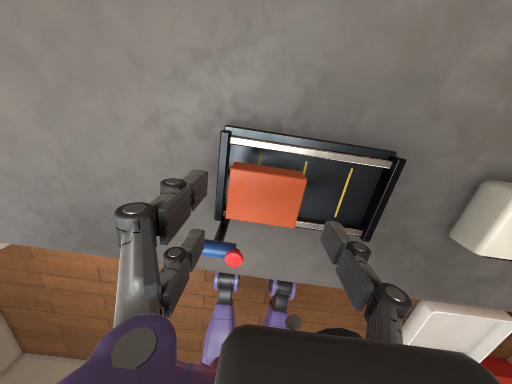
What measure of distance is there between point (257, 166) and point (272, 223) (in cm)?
6.6

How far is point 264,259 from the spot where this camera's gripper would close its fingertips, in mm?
197

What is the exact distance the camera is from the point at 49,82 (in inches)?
9.21

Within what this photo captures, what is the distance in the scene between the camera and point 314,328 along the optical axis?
151.1cm

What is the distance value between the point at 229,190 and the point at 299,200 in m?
0.07

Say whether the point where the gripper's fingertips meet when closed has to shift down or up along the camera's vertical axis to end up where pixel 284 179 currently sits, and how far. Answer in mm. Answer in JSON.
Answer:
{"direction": "up", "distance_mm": 43}

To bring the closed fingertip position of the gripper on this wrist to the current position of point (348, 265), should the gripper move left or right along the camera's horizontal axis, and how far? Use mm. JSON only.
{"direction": "right", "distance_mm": 51}

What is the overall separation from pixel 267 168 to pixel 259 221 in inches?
2.36

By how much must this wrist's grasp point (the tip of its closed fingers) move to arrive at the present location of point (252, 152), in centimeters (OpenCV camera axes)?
(-1.2, -8.1, 9.4)

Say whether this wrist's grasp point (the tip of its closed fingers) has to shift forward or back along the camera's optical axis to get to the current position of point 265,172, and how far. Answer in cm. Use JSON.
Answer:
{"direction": "forward", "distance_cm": 4.3}

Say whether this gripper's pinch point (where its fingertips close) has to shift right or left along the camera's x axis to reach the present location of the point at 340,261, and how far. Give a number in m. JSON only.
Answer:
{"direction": "right", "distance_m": 0.050}

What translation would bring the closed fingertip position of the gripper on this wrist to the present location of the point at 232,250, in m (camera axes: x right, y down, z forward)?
(-0.032, 0.031, 0.047)

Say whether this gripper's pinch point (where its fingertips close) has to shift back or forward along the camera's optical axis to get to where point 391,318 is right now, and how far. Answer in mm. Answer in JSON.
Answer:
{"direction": "back", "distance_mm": 68}

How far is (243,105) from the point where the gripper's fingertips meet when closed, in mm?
164

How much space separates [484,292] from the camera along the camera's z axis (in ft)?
1.12

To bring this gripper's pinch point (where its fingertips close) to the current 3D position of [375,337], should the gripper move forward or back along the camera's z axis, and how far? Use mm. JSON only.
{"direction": "back", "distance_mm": 73}

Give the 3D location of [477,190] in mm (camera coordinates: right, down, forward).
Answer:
(306, -2, 263)

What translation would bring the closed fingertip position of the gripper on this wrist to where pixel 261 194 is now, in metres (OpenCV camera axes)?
(-0.001, -0.027, 0.050)

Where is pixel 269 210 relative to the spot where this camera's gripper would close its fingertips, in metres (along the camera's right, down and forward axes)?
(0.008, -0.009, 0.057)

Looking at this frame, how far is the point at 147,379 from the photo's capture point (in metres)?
0.03
